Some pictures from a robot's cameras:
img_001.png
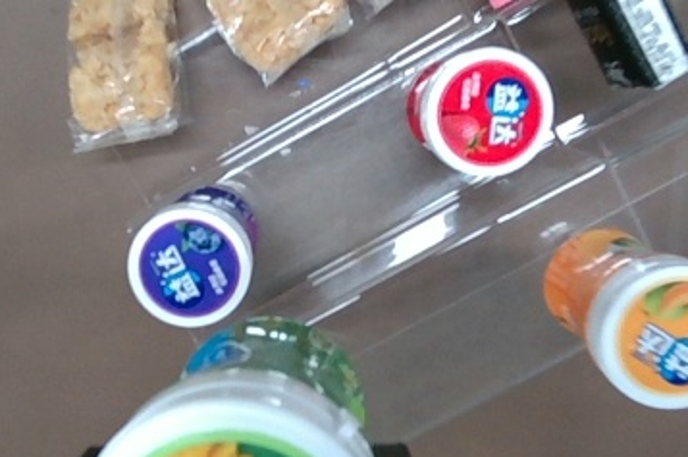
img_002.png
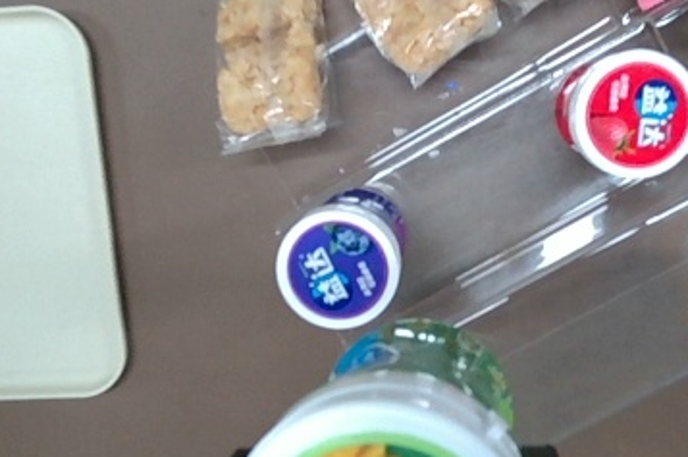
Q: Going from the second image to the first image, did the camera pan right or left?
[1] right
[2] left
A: [1] right
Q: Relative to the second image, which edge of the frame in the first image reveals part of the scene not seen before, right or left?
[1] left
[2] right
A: [2] right
